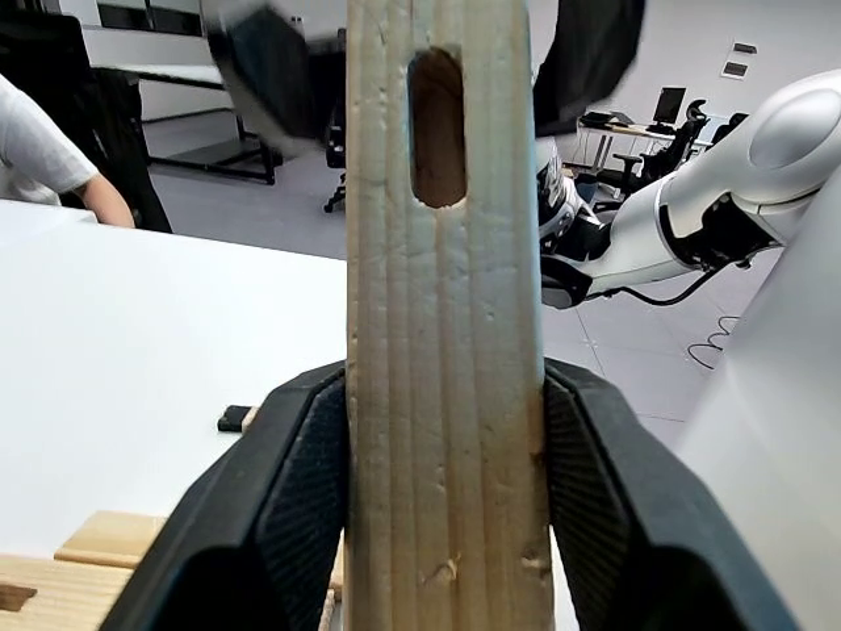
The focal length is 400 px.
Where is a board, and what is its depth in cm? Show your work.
Position in the image: (448, 546)
Endpoints: (348, 315), (538, 315)
Size in the image = 538 - 348 = 190 px
Actual size ≈ 3.9 cm
Distance from the camera = focal length * actual size / size in the image = 400 * 3.9 / 190 = 8.2 cm
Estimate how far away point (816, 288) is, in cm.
20.5
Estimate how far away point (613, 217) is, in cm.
35.5
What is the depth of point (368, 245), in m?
0.082
